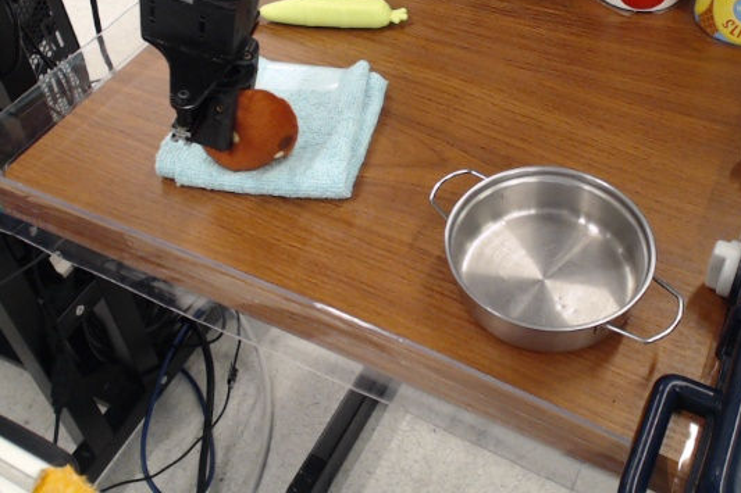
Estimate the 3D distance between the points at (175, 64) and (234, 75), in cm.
5.4
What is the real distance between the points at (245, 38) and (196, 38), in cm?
2.8
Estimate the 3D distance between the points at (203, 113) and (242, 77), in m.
0.049
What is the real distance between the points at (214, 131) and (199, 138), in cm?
1.2
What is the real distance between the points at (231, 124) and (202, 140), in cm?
2.6
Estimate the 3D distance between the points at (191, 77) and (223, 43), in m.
0.022
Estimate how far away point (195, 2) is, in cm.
39.3
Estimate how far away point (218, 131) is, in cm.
43.4
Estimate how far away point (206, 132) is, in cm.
44.9
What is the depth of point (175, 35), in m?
0.409
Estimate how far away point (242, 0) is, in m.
0.400
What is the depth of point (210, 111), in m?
0.424
